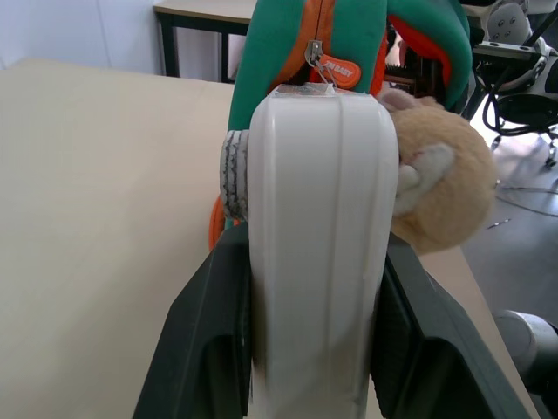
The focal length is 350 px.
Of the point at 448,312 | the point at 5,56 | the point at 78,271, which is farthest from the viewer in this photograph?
the point at 5,56

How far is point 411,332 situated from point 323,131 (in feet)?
0.12

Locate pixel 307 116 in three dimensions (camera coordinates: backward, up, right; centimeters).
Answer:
(-6.2, 1.7, 0.5)

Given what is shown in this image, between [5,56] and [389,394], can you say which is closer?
[389,394]

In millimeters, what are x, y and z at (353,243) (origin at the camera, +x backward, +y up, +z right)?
(-62, -6, 13)

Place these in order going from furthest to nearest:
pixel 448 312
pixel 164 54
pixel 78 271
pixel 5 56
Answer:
1. pixel 164 54
2. pixel 5 56
3. pixel 78 271
4. pixel 448 312

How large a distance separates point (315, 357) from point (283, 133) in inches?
1.73

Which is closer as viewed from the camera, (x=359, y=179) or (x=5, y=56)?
(x=359, y=179)

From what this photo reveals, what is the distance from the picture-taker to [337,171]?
0.06 metres

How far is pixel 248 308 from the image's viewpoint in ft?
0.21

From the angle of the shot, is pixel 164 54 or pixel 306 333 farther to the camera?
pixel 164 54

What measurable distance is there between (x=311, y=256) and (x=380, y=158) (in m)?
0.02

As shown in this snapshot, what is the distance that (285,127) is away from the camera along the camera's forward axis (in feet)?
0.20

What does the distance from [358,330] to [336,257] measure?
16 millimetres

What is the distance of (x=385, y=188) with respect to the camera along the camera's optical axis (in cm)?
6.2

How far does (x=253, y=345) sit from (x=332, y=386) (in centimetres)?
1.9

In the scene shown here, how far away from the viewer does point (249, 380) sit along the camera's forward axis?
0.07m

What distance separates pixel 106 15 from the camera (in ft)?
2.61

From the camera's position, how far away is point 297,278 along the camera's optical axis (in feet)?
0.20

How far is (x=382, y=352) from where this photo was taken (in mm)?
65

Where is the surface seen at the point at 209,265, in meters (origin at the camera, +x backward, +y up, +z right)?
(-0.070, -0.011, -0.014)

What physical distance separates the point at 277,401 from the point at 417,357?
0.03 meters

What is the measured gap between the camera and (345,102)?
0.06 m
